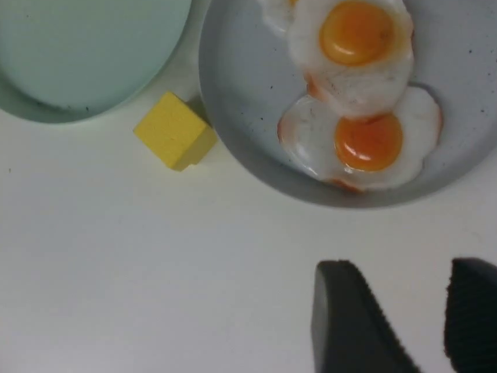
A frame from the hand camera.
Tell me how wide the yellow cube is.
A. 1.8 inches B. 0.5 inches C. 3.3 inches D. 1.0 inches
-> A
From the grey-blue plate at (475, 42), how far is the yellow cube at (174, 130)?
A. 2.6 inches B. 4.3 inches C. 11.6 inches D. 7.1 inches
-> D
